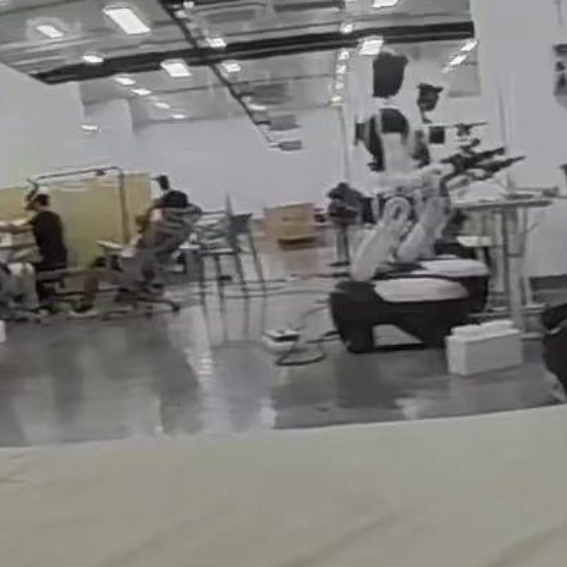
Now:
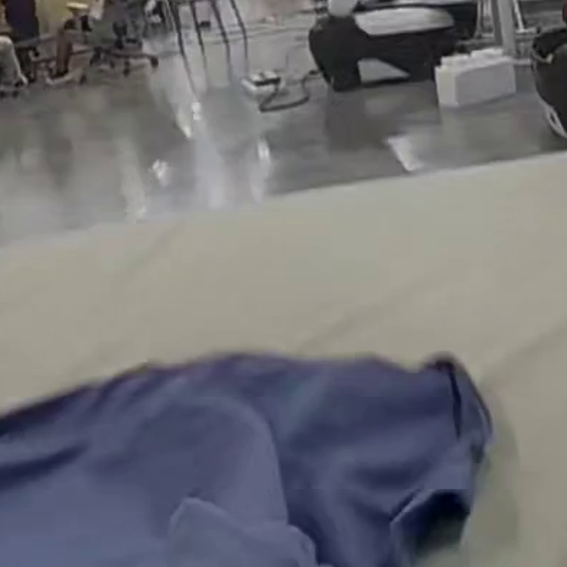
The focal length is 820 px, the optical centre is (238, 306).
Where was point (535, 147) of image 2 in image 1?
[536, 404]
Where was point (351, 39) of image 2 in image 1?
[369, 304]
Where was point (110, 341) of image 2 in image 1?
[176, 521]
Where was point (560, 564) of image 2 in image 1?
out of view
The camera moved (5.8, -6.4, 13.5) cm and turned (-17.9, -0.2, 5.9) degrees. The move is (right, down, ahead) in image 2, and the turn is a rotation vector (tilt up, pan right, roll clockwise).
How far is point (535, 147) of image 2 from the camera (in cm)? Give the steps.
Match in image 1: (536, 404)
Lens distortion: too large to triangulate
Estimated depth ~ 261.2 cm
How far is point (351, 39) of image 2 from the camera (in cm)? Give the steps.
Match in image 1: (369, 304)
Lens distortion: too large to triangulate
Estimated depth ~ 383.8 cm
